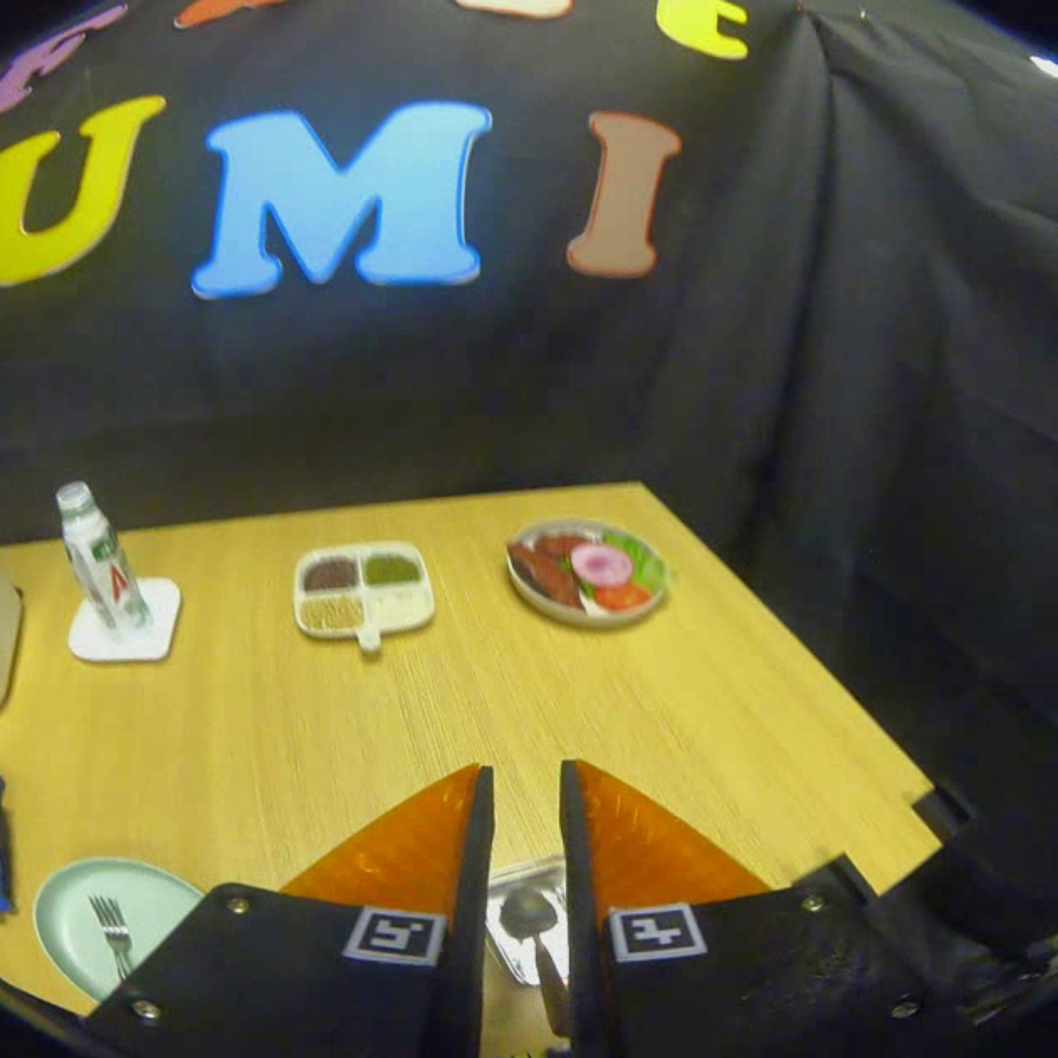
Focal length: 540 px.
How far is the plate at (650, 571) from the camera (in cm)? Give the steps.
Actual span ~ 20.7 cm
Edges: (505, 559), (669, 587)
Span in pixels = sqrt((669 - 505)**2 + (587 - 559)**2) = 166 px
Depth = focal length * actual span / span in pixels = 540 * 20.7 / 166 = 67.3 cm
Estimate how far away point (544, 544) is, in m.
0.70
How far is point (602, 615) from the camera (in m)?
0.60
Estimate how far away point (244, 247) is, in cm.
44.1
